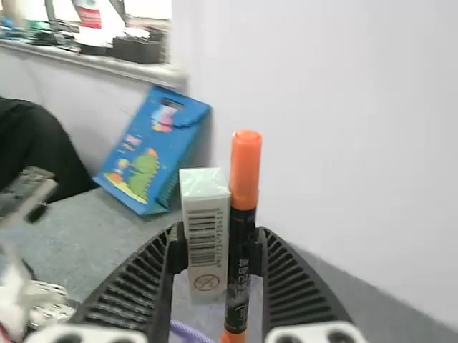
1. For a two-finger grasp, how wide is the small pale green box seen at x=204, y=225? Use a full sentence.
To fit around the small pale green box seen at x=204, y=225, the fingers should spread 1.6 cm.
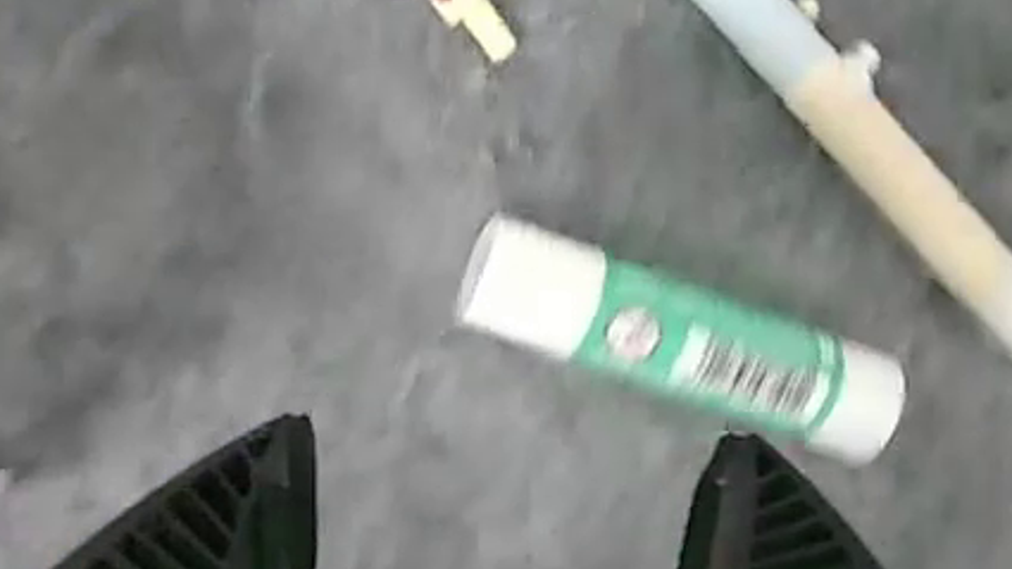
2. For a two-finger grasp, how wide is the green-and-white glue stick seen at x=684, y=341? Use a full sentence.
To fit around the green-and-white glue stick seen at x=684, y=341, the fingers should spread 2.2 cm.
